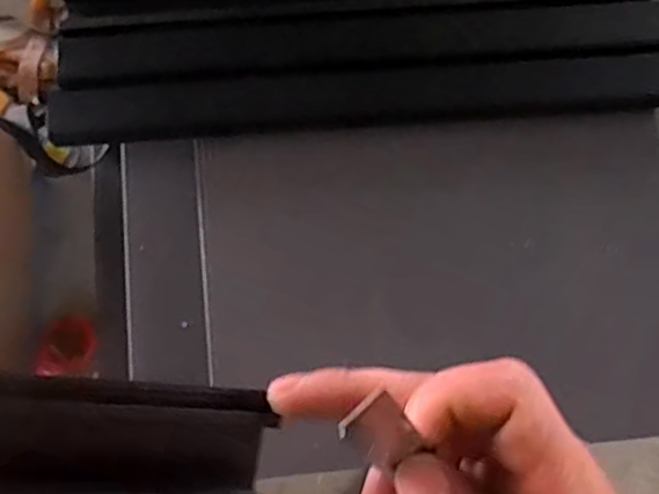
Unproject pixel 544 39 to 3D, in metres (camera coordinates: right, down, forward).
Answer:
(0.165, -0.159, 0.542)

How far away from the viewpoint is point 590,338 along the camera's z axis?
556 millimetres

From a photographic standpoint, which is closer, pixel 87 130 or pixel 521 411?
pixel 521 411

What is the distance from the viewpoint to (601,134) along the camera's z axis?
21.24 inches

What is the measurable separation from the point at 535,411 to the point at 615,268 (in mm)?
377

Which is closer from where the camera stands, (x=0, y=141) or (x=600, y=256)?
(x=600, y=256)

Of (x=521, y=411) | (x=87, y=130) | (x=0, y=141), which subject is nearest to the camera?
(x=521, y=411)

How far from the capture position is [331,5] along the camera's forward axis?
55.3 cm

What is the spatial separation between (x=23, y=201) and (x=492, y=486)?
22.41 inches

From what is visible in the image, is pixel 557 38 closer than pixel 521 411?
No

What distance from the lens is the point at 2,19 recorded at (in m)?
0.805

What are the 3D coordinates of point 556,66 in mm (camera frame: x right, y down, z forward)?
(173, -138, 538)

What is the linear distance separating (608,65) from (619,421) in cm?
26.6

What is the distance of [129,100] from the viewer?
0.528m

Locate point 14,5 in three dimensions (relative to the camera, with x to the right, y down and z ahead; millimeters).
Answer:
(-365, -280, 806)

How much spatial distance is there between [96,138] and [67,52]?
0.220ft

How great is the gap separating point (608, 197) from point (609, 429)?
0.581 feet

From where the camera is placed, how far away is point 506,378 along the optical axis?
8.20 inches

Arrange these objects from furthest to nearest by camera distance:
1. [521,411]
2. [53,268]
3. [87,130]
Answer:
[53,268]
[87,130]
[521,411]

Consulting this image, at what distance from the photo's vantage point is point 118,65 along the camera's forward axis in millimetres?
523

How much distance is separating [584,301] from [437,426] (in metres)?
0.389

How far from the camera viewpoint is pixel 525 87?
1.806ft

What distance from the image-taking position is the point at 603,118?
53.6 centimetres
